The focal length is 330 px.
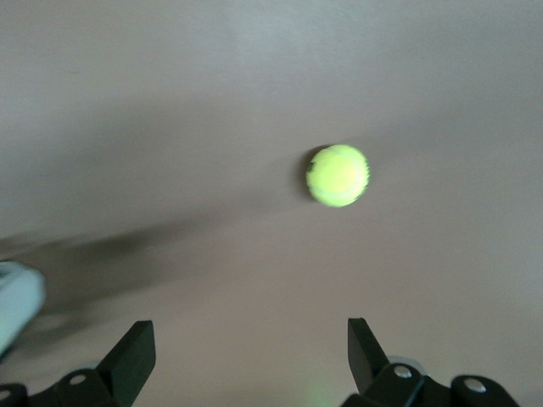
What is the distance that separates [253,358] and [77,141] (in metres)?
0.367

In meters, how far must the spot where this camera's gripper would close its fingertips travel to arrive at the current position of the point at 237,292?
0.275

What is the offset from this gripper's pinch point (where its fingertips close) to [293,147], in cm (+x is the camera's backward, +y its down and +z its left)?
(-21.0, -12.4, -3.4)

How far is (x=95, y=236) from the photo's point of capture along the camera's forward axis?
1.208 feet

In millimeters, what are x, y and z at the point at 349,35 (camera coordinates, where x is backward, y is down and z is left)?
(-339, -177, -79)

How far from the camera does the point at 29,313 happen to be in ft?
1.144

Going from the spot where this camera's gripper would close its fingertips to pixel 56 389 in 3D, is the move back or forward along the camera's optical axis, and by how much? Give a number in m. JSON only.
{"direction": "back", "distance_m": 0.063}

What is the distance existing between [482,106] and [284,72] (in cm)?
25.0

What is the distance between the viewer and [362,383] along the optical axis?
0.416 feet

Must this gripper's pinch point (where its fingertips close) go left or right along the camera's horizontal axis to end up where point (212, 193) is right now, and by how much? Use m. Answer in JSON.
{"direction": "left", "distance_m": 0.059}

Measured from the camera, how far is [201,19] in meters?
0.309

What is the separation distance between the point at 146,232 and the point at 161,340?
0.161 metres

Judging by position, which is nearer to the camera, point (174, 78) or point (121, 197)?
point (174, 78)

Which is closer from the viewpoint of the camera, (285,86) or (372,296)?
(285,86)

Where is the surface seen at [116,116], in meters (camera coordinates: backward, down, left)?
(-0.327, -0.089, 0.157)

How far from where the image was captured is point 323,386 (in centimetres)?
53.1

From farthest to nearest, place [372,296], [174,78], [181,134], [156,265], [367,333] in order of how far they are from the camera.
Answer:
[372,296]
[156,265]
[181,134]
[174,78]
[367,333]

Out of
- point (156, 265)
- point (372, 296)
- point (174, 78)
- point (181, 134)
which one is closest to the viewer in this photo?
point (174, 78)

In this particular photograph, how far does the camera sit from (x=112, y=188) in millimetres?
352

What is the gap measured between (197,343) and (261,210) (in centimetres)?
21.4

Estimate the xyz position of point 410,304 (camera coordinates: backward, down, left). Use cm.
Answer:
(-49.8, 15.3, -20.9)

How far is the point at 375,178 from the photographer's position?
0.407 metres

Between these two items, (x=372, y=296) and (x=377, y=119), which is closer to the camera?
(x=377, y=119)

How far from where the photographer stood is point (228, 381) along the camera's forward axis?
0.489 meters

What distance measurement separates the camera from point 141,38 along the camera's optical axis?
306 mm

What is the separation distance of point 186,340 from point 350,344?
14.28 inches

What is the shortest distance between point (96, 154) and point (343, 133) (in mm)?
268
